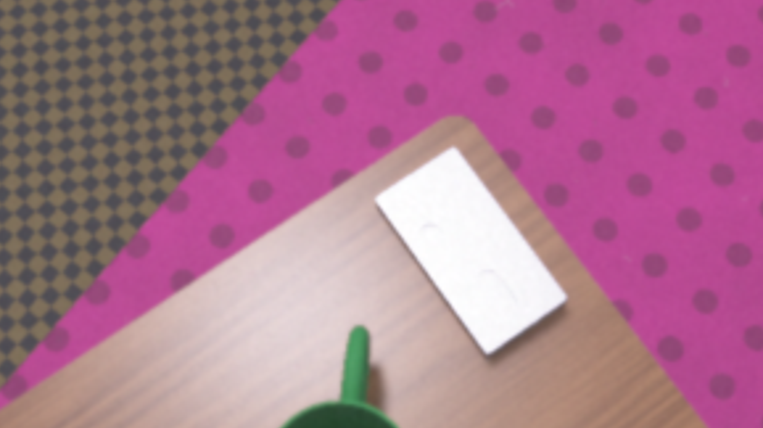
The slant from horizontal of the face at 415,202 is 0°.
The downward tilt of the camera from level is 72°.
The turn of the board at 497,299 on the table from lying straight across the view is 56°.
